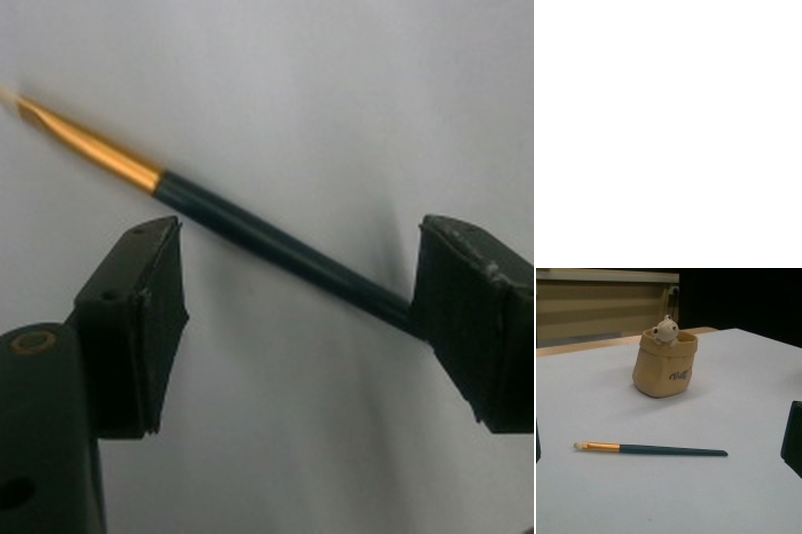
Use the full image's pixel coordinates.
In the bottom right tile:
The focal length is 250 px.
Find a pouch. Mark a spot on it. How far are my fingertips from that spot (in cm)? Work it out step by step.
Where the fingertips would meet: pixel (656, 409), depth ≈ 11.2 cm
Pouch: pixel (665, 365), depth ≈ 31.6 cm
Forward = object depth - fingertip depth = 31.6 - 11.2 = 20.4 cm
Right of the fingertips ≈ 2.9 cm
Down from the fingertips ≈ -5.2 cm
Total distance = sqrt(forward^2 + right^2 + down^2) = sqrt(20.4^2 + 2.9^2 + (-5.2)^2) = 21.3 cm
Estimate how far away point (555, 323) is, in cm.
159.2
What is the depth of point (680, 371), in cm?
33.0
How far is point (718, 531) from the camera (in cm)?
18.0
